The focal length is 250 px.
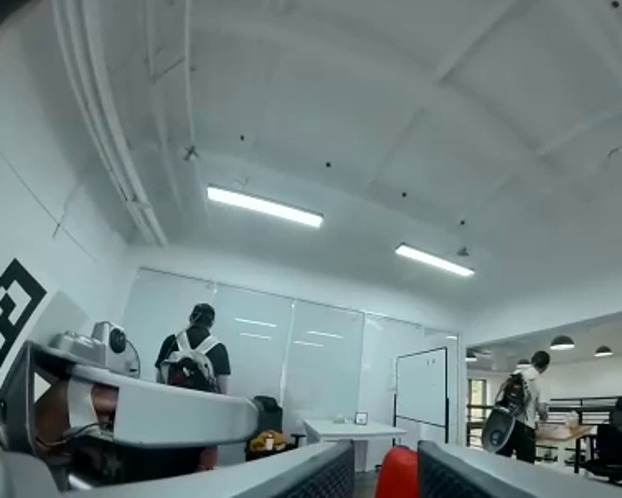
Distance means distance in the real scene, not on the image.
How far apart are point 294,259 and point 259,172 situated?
1404mm

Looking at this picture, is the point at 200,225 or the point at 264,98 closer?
the point at 264,98

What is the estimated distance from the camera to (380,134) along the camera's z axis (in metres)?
2.878

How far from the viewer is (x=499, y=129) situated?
2.288m

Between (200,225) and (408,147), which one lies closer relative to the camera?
(408,147)

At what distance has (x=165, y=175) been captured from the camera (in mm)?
3625

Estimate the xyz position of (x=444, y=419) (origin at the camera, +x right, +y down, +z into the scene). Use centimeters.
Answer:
(141.4, 185.0, 202.3)

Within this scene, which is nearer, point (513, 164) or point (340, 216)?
point (513, 164)

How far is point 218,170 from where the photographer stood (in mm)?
3828

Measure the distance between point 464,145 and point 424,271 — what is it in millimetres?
2648

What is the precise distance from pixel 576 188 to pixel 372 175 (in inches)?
113.69

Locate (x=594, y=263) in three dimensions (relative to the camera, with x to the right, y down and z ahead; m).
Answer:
(3.892, -0.112, 2.131)

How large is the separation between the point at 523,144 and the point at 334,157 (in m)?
2.330

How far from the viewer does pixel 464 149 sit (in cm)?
266.2

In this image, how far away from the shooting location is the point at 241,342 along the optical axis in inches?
133.62

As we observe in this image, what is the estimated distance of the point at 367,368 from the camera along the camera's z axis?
356.8 centimetres

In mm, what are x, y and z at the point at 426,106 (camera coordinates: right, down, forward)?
(1115, -1590, 2430)

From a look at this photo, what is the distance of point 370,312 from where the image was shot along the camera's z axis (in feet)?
13.178

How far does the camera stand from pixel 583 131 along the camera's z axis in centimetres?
174.8

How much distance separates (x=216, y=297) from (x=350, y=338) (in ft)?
6.939

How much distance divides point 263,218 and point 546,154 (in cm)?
403.5
